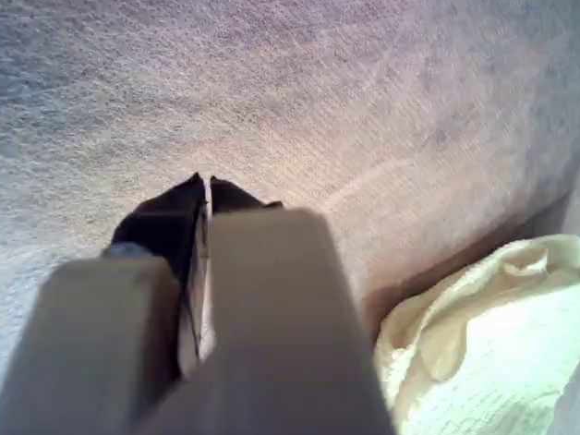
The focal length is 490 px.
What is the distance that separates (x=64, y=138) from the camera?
80 millimetres

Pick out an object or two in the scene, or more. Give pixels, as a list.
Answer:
- cloth [491, 340]

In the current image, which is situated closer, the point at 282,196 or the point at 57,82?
the point at 57,82

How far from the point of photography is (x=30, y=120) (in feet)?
0.25

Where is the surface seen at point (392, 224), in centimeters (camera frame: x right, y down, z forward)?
(3.2, 0.2, 15.3)

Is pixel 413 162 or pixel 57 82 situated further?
pixel 413 162

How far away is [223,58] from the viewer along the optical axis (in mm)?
94

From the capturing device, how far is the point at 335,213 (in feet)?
0.43

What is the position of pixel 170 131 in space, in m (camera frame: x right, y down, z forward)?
(-0.023, -0.016, 0.092)

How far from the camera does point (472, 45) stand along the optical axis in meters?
0.15

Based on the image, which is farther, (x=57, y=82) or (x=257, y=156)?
(x=257, y=156)

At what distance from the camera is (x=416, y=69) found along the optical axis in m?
0.13

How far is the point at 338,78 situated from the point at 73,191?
6.5 cm

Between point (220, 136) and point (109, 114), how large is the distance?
24mm

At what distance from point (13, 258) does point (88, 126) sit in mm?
26

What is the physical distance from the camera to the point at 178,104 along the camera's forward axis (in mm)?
92

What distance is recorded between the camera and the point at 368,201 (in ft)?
0.46
